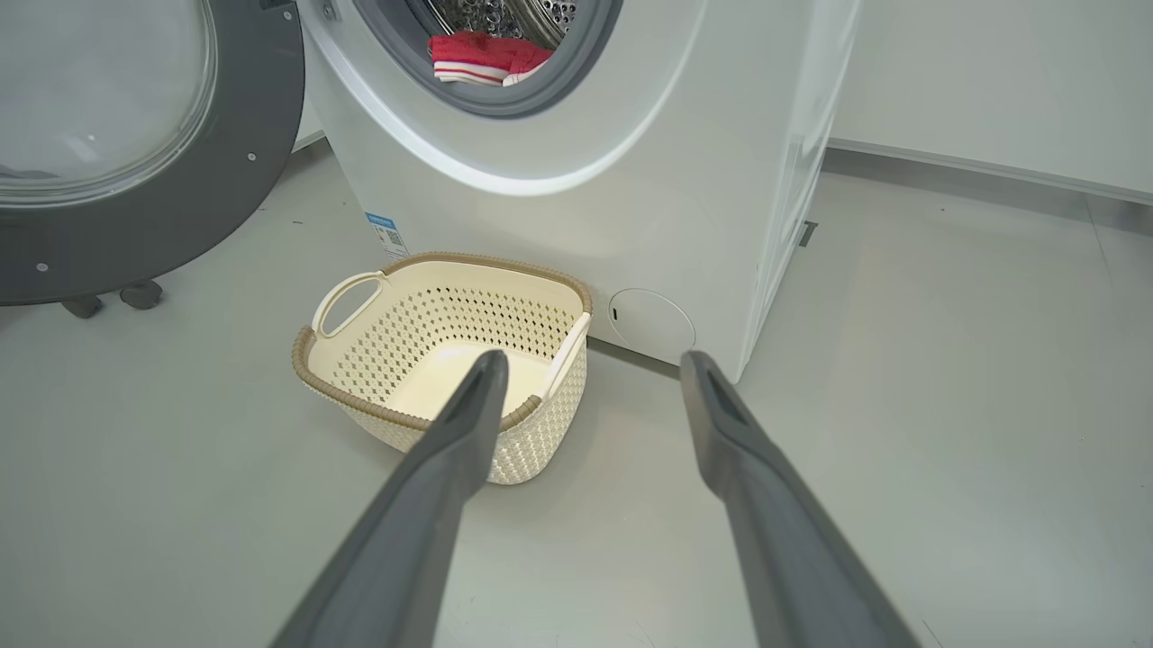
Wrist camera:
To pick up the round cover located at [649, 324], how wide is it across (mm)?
Probably around 110mm.
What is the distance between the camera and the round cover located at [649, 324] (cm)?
The camera is 53.1cm from the round cover located at [649, 324].
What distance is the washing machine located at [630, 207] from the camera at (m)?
Estimated at 0.430m.
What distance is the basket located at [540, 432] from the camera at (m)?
0.424m or so.
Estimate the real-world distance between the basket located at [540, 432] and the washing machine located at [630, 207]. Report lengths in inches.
roughly 9.1in
